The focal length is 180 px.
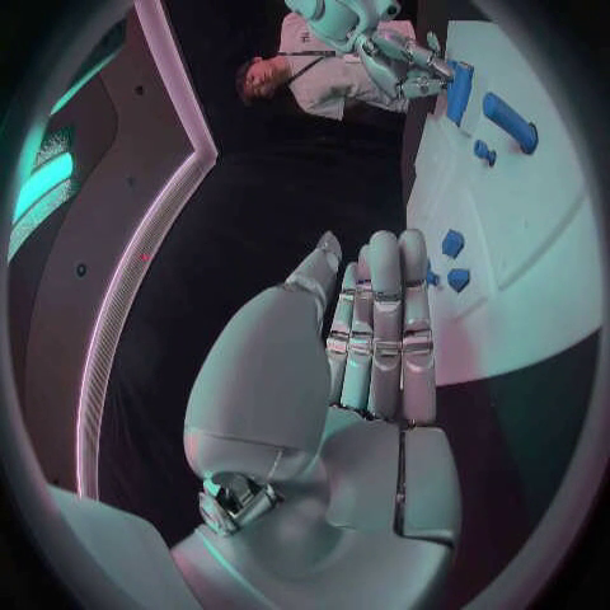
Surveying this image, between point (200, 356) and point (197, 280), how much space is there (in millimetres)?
423

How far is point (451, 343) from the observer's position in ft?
0.471

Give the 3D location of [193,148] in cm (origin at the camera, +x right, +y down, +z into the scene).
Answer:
(-123.6, -138.5, 136.9)

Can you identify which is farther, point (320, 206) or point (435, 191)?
point (320, 206)

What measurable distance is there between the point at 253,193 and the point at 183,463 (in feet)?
4.821

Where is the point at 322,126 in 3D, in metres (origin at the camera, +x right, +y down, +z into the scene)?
(0.121, -1.082, 1.045)

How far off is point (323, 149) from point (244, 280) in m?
1.005

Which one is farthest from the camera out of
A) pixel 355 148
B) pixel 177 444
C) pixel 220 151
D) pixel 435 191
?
pixel 220 151

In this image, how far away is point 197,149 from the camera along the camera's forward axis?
139.1 cm

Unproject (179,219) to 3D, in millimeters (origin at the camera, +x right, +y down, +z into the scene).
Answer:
(-1219, -664, 1336)

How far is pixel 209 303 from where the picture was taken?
0.942 m

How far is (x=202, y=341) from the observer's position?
87.6 centimetres

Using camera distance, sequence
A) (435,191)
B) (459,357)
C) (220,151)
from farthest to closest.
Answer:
1. (220,151)
2. (435,191)
3. (459,357)

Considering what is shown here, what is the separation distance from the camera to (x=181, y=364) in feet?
2.851

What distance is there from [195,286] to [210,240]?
291 mm

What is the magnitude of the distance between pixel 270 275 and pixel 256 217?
15.40 inches

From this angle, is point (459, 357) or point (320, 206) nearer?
point (459, 357)

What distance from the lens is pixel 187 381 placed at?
82.2 cm

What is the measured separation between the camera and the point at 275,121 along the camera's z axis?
1155 mm

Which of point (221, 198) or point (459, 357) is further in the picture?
point (221, 198)

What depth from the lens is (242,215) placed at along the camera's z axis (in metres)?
1.097

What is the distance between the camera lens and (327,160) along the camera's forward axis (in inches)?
42.65

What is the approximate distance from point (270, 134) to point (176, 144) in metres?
1.090
